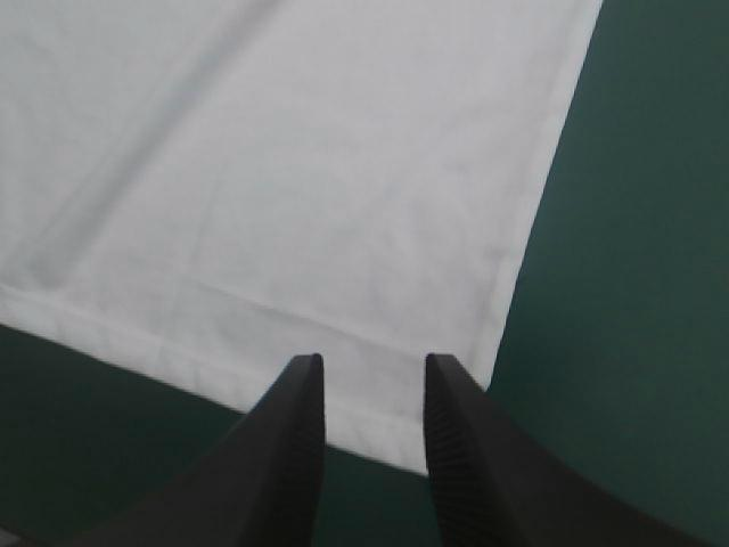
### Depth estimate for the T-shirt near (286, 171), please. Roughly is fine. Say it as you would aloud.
Eleven inches

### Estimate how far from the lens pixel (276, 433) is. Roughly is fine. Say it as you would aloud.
Three inches

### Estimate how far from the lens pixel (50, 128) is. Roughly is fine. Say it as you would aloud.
Thirteen inches

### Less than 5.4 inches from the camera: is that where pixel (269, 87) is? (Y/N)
N

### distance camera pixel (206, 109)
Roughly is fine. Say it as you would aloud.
Twelve inches

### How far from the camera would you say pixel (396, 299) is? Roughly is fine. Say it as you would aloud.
Eleven inches

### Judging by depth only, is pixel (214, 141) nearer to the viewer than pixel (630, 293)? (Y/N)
N

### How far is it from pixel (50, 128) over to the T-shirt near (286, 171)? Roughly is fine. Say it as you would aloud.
Six inches

